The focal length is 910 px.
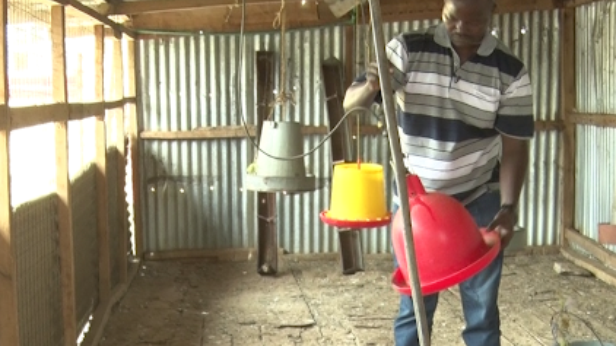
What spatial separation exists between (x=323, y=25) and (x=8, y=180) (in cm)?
574

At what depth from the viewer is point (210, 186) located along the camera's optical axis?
9.29 m

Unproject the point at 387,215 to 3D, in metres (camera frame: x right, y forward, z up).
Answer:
(0.39, 4.48, -0.21)

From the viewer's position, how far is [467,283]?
12.5 feet

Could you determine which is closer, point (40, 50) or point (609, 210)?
point (40, 50)

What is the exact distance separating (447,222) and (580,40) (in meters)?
6.90

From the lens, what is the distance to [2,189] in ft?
12.2

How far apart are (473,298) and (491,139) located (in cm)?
68

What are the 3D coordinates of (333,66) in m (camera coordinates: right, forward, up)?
(0.24, 8.57, 1.00)

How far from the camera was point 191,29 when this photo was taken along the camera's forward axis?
8.99 m

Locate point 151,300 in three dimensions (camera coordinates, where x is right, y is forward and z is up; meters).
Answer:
(-1.30, 7.54, -1.05)

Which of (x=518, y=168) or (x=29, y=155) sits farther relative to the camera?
(x=29, y=155)

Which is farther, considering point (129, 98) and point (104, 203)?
point (129, 98)

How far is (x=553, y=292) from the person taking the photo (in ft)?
24.4

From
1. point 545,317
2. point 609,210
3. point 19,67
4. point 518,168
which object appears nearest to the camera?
point 518,168

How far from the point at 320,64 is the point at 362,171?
180 inches

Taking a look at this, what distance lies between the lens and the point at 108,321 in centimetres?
676

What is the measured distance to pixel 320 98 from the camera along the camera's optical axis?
9.20m

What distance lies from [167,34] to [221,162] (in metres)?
1.39

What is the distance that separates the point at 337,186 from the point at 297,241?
15.6 feet

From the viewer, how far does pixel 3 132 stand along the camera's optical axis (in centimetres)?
367

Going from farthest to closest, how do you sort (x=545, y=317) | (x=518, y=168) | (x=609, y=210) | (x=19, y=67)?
(x=609, y=210) > (x=545, y=317) > (x=19, y=67) > (x=518, y=168)

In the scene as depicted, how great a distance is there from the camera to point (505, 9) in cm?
892
